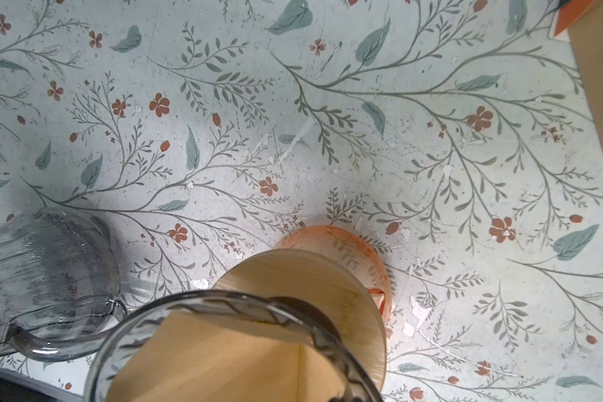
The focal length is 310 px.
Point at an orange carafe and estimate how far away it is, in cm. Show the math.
Pixel: (341, 243)
Edges: (299, 229), (391, 295)
Apparent size = sqrt((391 - 299)^2 + (295 - 229)^2) = 113 px
True size ≈ 8.5 cm
Depth = focal length * true size / apparent size = 310 * 8.5 / 113 = 23.3 cm
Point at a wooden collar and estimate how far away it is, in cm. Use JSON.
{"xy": [327, 279], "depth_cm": 14.9}
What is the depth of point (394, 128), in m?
0.228
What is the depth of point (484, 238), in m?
0.233
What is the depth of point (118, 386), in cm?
10.9
